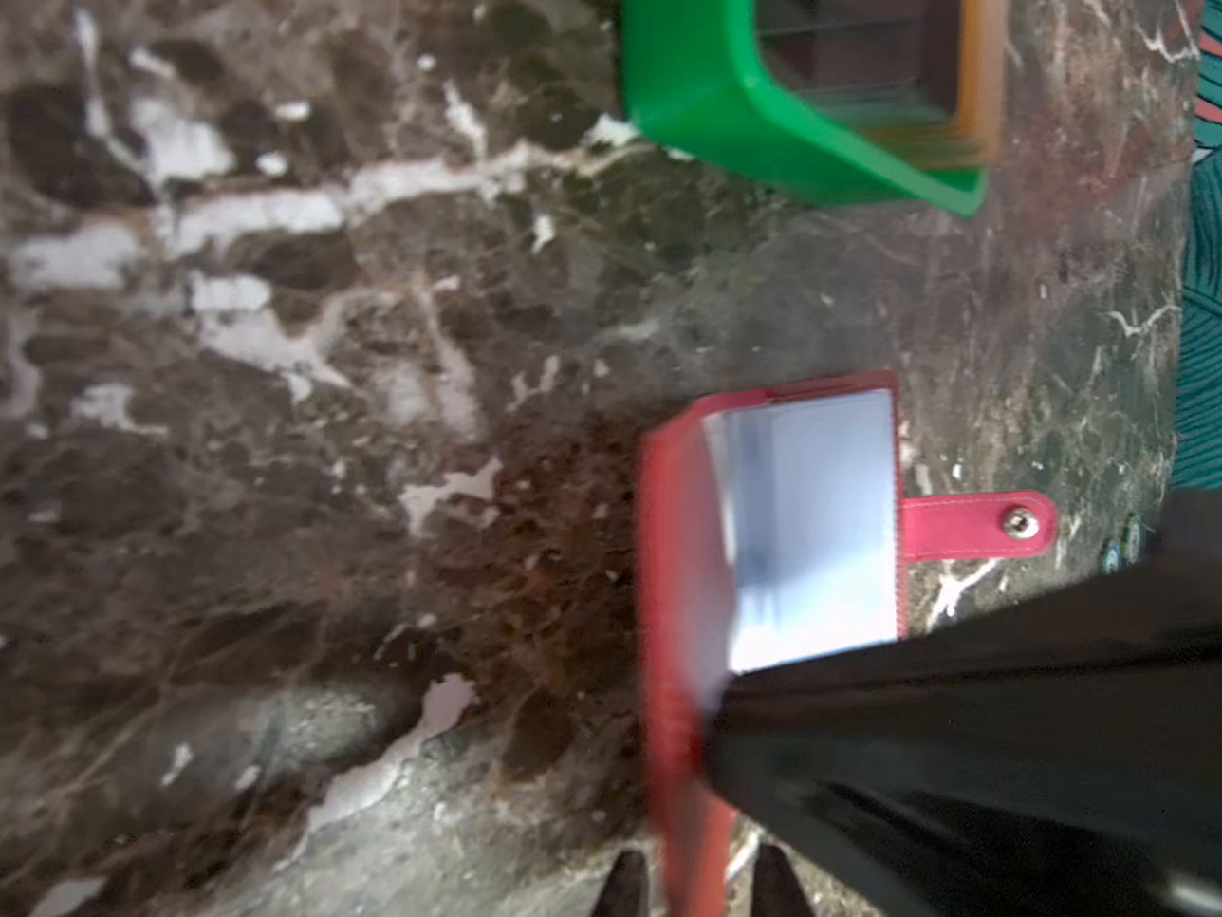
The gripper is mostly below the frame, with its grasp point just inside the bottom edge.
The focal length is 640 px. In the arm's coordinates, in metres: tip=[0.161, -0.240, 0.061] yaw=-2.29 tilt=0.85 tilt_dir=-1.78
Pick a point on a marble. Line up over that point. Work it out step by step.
Marble: at (273, 292)
Where the gripper would land: (515, 771)
Error right in the picture ≈ -0.037 m
Error up in the picture ≈ 0.082 m
Picture right, in the arm's axes = (cos(yaw), sin(yaw)) = (cos(-2.29), sin(-2.29)) = (-0.659, -0.752)
Picture up, in the arm's axes = (-sin(yaw), cos(yaw)) = (0.752, -0.659)
Move = error right * picture right + error up * picture up = -0.037 * (-0.659, -0.752) + 0.082 * (0.752, -0.659) = (0.086, -0.026) m
New position = tip + move = (0.161, -0.240) + (0.086, -0.026) = (0.247, -0.266) m
Length of the move = sqrt(0.086^2 + (-0.026)^2) = 0.090 m
Lined up to begin with (within 0.02 m)? 0.090 >= 0.02, so no
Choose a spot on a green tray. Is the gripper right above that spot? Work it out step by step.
Green tray: at (704, 95)
Where the gripper would land: (515, 771)
Error right in the picture ≈ 0.023 m
Error up in the picture ≈ 0.118 m
Picture right, in the arm's axes = (cos(yaw), sin(yaw)) = (cos(-2.29), sin(-2.29)) = (-0.659, -0.752)
Picture up, in the arm's axes = (-sin(yaw), cos(yaw)) = (0.752, -0.659)
Move = error right * picture right + error up * picture up = 0.023 * (-0.659, -0.752) + 0.118 * (0.752, -0.659) = (0.074, -0.095) m
New position = tip + move = (0.161, -0.240) + (0.074, -0.095) = (0.235, -0.335) m
Length of the move = sqrt(0.074^2 + (-0.095)^2) = 0.120 m
Lined up (within 0.02 m)? 0.120 >= 0.02, so no
